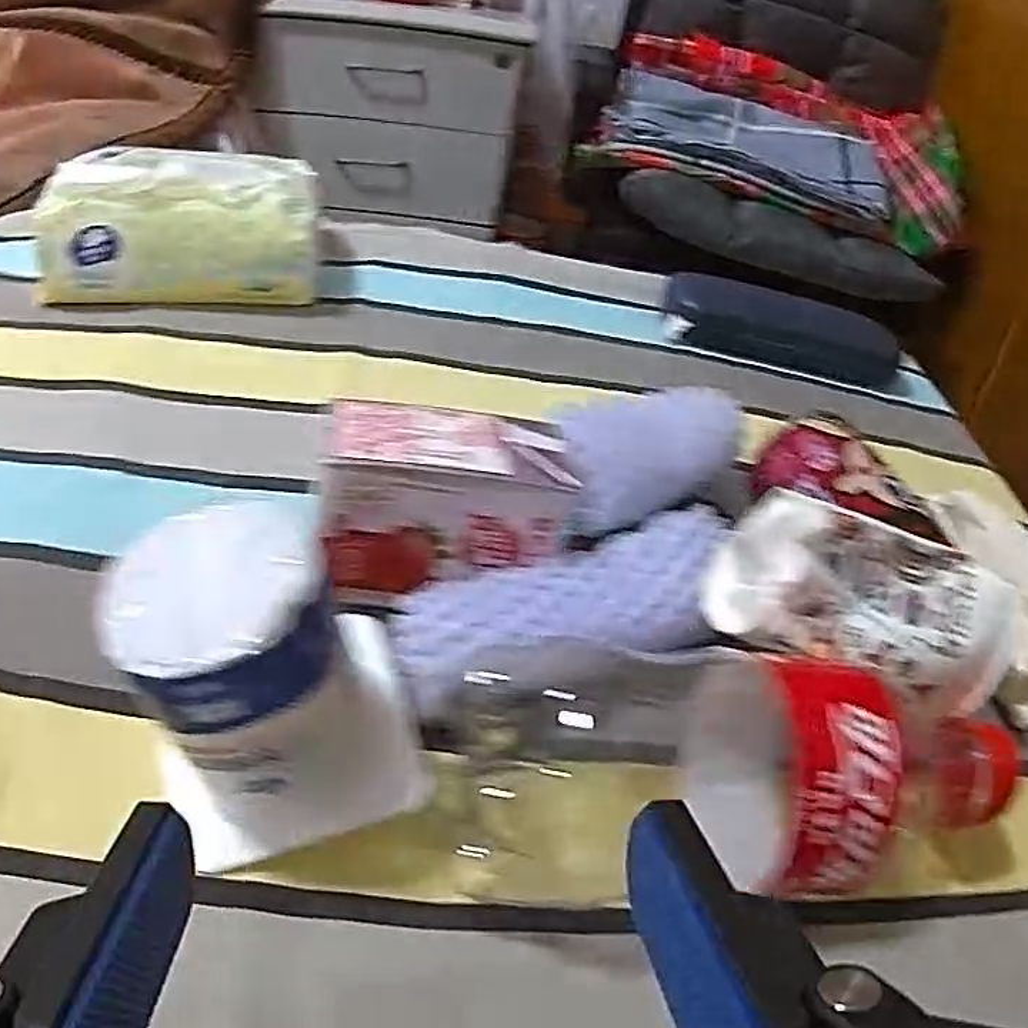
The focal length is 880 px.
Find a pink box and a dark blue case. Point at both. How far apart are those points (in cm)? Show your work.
Pink box: at (443, 489), depth ≈ 22.8 cm
Dark blue case: at (785, 324), depth ≈ 42.3 cm
Difference across the image ≈ 22.1 cm
Depth difference = 42.3 - 22.8 = 19.5 cm
Total distance = √(difference across the image² + depth difference²) = √(22.1² + 19.5²) = 29.5 cm
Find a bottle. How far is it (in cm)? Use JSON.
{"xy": [814, 774], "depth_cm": 16.6}
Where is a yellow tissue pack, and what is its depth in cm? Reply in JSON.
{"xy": [179, 224], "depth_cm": 35.6}
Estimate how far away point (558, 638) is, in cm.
22.7
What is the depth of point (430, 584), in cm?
23.0
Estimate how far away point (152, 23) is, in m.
0.926
